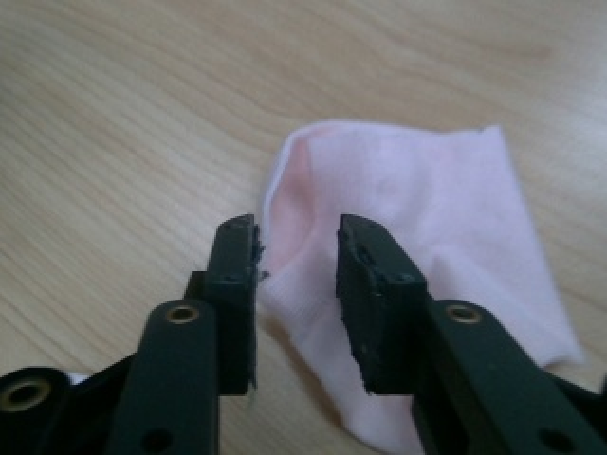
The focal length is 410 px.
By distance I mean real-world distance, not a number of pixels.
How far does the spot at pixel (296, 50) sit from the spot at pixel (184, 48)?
0.051 m
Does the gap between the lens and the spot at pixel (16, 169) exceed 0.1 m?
yes
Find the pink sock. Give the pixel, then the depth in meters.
(433, 200), 0.125 m
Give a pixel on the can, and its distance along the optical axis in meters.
not in view
